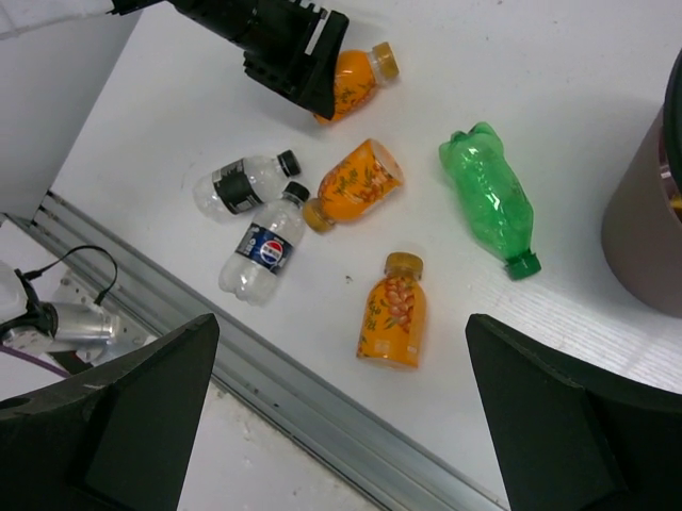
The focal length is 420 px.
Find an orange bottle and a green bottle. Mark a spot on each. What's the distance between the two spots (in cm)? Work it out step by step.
Orange bottle: at (391, 332), depth ≈ 39.9 cm
Green bottle: at (498, 210), depth ≈ 40.3 cm
Difference in the image plane ≈ 15.6 cm
Depth difference = 40.3 − 39.9 = 0.4 cm
Distance = √(difference in the image plane² + depth difference²) = √(15.6² + 0.4²) = 15.6 cm
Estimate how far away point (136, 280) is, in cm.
60.6
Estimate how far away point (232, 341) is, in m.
0.532
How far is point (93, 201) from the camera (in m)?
0.666
